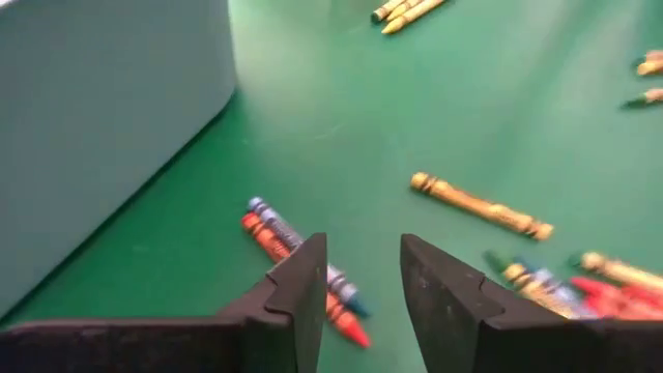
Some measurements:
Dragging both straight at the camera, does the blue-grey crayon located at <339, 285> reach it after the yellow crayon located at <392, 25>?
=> no
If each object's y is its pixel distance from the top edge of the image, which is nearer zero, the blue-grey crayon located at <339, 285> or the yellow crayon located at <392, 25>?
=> the yellow crayon
